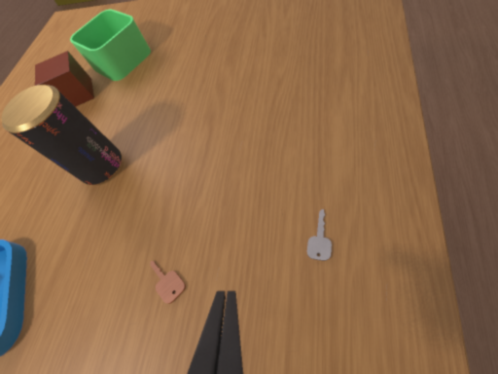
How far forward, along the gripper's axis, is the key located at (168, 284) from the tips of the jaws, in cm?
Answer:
approximately 13.0 centimeters
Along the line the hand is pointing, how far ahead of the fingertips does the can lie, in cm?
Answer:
approximately 17.1 centimeters
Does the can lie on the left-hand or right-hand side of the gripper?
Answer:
left
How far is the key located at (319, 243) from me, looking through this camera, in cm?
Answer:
approximately 28.6 centimeters
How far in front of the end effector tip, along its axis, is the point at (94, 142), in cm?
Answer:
approximately 20.9 centimeters
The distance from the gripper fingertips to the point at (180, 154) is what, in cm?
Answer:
approximately 26.2 centimeters
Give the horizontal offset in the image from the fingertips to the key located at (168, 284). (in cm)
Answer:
left: 7.1 centimeters
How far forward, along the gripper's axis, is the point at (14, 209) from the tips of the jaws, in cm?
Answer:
approximately 24.2 centimeters
